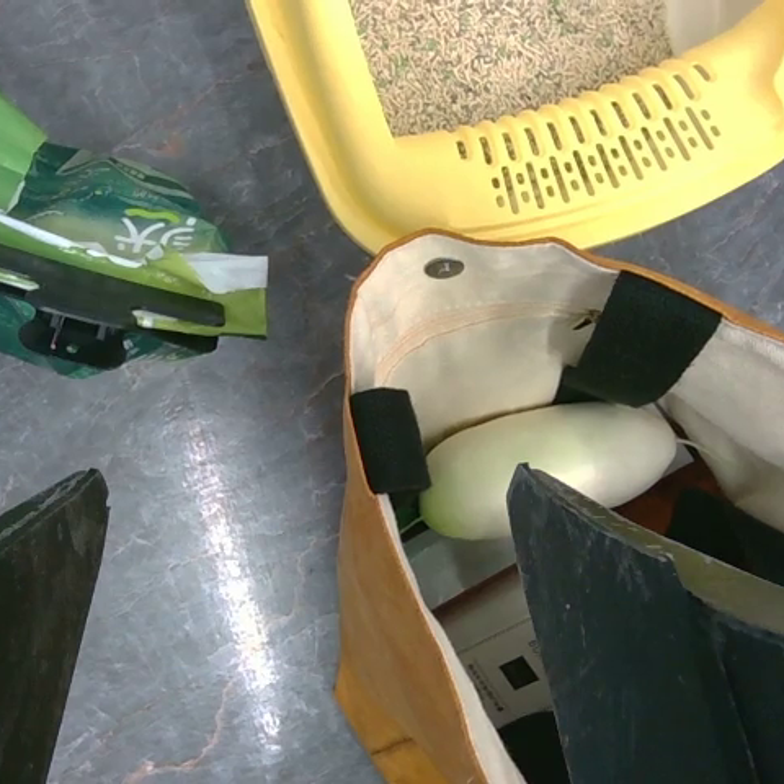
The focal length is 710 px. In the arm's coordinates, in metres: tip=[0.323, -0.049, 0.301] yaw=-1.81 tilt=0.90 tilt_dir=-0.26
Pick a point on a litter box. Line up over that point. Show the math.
Litter box: pixel (582, 170)
Spot straight below the gripper: (297, 431)
Error right in the image ~ 0.142 m
Error up in the image ~ 0.134 m
Image right, in the arm's axes = (cos(yaw), sin(yaw)) = (cos(-1.81), sin(-1.81)) = (-0.237, -0.972)
Image up, in the arm's axes = (-sin(yaw), cos(yaw)) = (0.972, -0.237)
Move = error right * image right + error up * image up = 0.142 * (-0.237, -0.972) + 0.134 * (0.972, -0.237) = (0.097, -0.170) m
Target = tip + move = (0.323, -0.049) + (0.097, -0.170) = (0.420, -0.219) m
Distance to move = sqrt(0.097**2 + (-0.170)**2) = 0.196 m
Already lined up (within 0.02 m)? 0.196 >= 0.02, so no
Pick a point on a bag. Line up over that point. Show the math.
Bag: pixel (495, 327)
Spot straight below the gripper: (297, 431)
Error right in the image ~ 0.081 m
Error up in the image ~ 0.049 m
Image right, in the arm's axes = (cos(yaw), sin(yaw)) = (cos(-1.81), sin(-1.81)) = (-0.237, -0.972)
Image up, in the arm's axes = (-sin(yaw), cos(yaw)) = (0.972, -0.237)
Move = error right * image right + error up * image up = 0.081 * (-0.237, -0.972) + 0.049 * (0.972, -0.237) = (0.028, -0.090) m
Target = tip + move = (0.323, -0.049) + (0.028, -0.090) = (0.351, -0.139) m
Distance to move = sqrt(0.028**2 + (-0.090)**2) = 0.094 m
Already lined up (within 0.02 m)? 0.094 >= 0.02, so no
